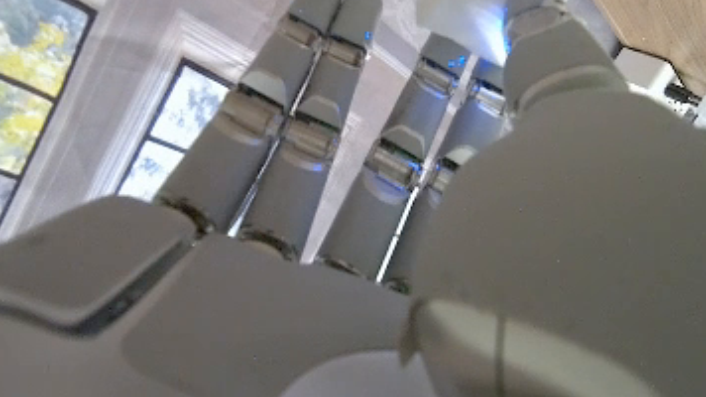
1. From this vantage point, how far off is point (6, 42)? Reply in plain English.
It's 29.6 cm away.
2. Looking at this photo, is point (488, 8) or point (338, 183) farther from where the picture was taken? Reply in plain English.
Point (338, 183).
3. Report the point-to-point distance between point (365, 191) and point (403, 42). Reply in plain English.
I'd say 35.7 cm.
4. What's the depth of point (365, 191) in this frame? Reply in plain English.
It's 11.8 cm away.
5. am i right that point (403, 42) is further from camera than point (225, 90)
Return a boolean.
True
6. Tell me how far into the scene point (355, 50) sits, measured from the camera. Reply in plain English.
12.9 cm.
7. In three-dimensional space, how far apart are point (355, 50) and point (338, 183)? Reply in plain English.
~35.2 cm
